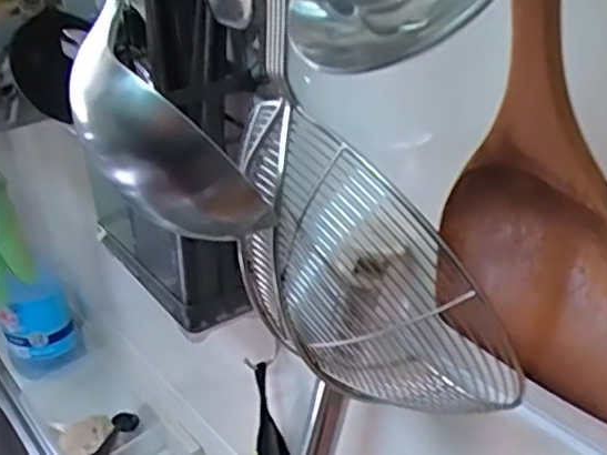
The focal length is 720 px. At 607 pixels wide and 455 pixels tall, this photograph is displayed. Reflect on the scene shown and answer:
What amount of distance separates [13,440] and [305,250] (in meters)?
0.951

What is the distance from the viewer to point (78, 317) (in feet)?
3.474

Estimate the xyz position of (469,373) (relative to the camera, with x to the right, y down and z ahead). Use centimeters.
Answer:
(7.7, 6.8, 33.5)

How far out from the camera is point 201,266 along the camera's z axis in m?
0.489

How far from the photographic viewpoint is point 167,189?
26.7 cm

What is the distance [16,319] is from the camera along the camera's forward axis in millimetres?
992

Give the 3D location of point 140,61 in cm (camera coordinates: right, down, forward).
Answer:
(-10.9, -11.1, 48.2)

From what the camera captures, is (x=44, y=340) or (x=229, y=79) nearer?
(x=229, y=79)

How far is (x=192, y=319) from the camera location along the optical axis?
511mm

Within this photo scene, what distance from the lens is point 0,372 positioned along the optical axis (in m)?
1.040

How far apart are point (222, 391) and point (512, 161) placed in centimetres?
90.9

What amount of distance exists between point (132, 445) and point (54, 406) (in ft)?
0.763

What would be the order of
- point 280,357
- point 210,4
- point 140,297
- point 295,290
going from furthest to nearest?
point 140,297
point 280,357
point 210,4
point 295,290

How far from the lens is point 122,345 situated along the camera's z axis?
3.409ft

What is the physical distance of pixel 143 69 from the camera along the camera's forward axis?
0.487 m

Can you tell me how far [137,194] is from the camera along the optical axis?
0.959 ft

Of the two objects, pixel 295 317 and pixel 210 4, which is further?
pixel 210 4

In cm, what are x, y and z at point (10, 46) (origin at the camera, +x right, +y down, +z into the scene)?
(-24.3, -15.1, 60.0)

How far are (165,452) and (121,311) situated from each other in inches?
8.08

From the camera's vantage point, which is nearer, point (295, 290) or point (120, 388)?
point (295, 290)

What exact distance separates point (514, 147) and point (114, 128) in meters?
0.137

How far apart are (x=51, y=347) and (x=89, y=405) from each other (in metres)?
0.113

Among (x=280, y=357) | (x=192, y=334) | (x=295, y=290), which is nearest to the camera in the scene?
(x=295, y=290)
